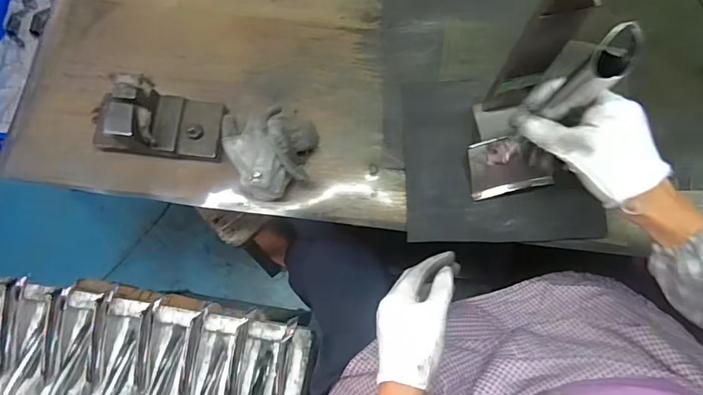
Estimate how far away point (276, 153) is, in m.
0.440
